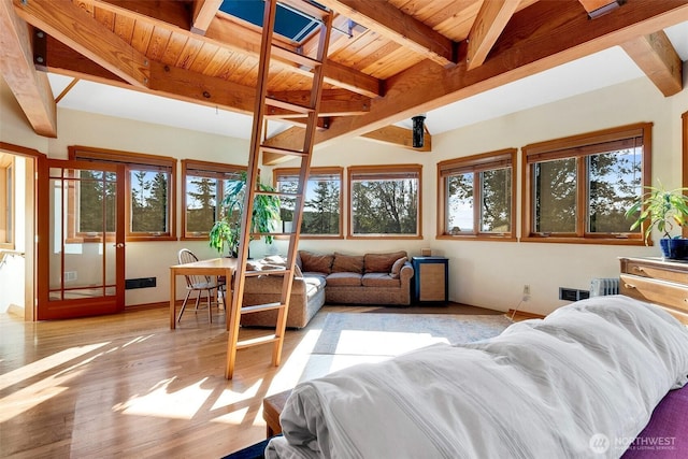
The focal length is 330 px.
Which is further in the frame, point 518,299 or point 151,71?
point 518,299

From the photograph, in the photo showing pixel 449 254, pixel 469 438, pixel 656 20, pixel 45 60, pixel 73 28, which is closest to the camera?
pixel 469 438

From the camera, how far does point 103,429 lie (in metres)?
1.91

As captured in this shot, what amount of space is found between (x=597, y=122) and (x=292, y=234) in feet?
12.2

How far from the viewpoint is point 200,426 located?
1.94 m

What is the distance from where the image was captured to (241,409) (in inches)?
83.8

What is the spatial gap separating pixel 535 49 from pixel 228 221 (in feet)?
14.6

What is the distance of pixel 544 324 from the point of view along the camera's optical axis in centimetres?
100

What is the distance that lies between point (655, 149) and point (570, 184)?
33.3 inches

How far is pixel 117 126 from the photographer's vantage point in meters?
4.62

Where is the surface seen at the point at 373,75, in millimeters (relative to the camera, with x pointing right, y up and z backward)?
(284, 1477, -3191)

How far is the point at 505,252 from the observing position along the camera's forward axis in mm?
4621

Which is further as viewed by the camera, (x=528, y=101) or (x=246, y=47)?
(x=528, y=101)

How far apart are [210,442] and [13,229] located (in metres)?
5.11

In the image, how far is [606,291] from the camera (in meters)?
3.24

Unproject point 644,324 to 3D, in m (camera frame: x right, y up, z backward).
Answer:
(0.94, -0.30, -1.04)

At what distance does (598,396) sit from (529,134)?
4.44 meters

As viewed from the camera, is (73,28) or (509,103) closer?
(73,28)

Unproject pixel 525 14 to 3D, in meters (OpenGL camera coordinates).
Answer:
(1.23, 1.46, -2.25)

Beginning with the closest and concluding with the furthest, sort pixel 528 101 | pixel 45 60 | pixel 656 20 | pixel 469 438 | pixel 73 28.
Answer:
pixel 469 438 < pixel 656 20 < pixel 73 28 < pixel 45 60 < pixel 528 101

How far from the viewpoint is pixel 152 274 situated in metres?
4.89

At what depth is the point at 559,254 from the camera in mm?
4078

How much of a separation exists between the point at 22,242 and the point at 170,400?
3.92m
